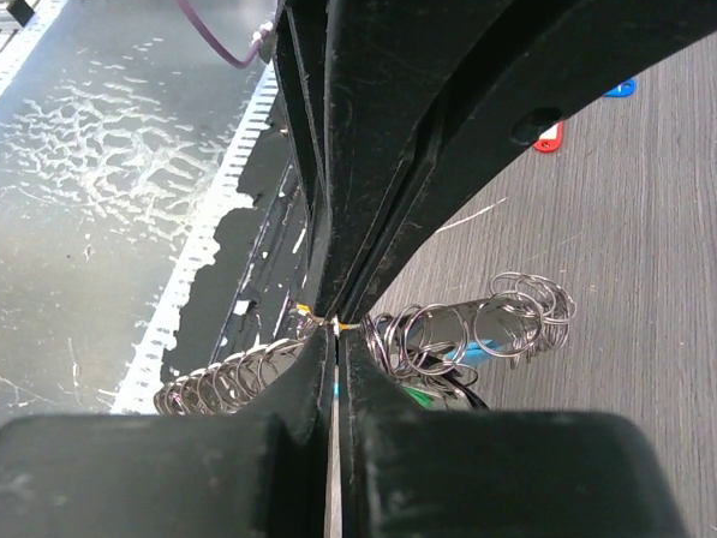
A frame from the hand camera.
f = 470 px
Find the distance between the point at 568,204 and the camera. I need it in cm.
Approximately 36.6 cm

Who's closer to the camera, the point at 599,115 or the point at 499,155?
The point at 499,155

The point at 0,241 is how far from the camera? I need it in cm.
Approximately 44.9 cm

